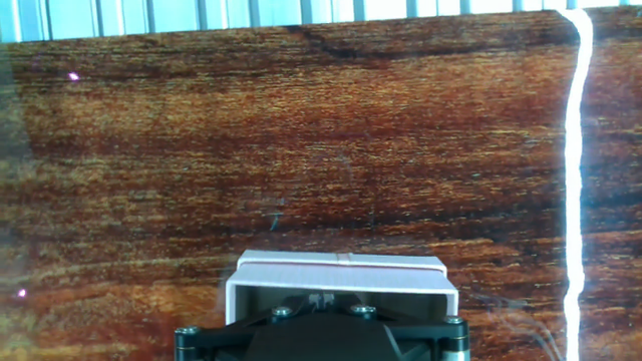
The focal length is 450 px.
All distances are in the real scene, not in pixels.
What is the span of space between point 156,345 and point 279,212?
149 mm

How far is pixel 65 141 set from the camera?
0.355m

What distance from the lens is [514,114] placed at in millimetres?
351

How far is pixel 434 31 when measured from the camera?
0.346 m

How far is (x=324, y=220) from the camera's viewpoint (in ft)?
1.182

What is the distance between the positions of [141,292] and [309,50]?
23.4cm

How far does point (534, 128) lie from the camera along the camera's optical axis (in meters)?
0.352

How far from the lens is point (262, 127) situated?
0.353 meters

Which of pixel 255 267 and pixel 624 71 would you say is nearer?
pixel 255 267

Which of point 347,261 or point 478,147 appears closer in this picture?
point 347,261

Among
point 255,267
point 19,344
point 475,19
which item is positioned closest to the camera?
point 255,267

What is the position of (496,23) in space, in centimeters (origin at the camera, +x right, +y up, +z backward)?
(13.0, 12.4, -34.5)

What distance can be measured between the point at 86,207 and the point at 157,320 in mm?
107

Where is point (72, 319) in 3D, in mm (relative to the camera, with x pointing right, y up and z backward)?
(-204, -107, -369)

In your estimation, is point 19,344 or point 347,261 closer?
point 347,261

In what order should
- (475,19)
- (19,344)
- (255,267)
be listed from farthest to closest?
(19,344)
(475,19)
(255,267)

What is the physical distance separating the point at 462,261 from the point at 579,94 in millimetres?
156

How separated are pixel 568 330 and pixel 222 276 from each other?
28.4 centimetres

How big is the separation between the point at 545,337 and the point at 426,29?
263 mm

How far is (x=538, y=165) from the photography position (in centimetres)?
35.5

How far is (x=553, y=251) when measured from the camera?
0.362m

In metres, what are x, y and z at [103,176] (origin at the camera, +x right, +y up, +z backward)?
(-0.174, 0.008, -0.358)

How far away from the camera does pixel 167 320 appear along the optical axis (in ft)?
1.209
